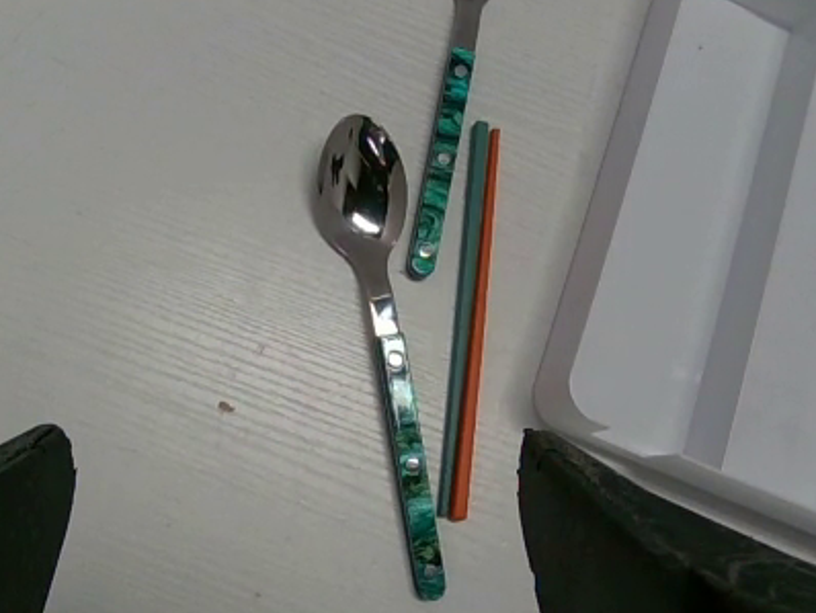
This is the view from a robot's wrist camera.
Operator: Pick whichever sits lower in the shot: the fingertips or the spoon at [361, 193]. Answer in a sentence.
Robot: In the shot, the fingertips appear lower than the spoon at [361, 193].
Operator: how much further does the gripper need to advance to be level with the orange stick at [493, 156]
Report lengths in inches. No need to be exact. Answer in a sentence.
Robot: In the gripper's forward direction, the gap from the tips to the orange stick at [493, 156] measures 9 in.
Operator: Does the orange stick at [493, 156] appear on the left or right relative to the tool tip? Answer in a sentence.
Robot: To bring the tool in line with the orange stick at [493, 156], nudge it right.
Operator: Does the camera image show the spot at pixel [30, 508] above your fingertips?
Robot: No.
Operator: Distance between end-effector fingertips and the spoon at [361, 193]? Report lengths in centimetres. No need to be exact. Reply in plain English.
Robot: Straight-line range from the fingertips to the spoon at [361, 193]: 22 cm.
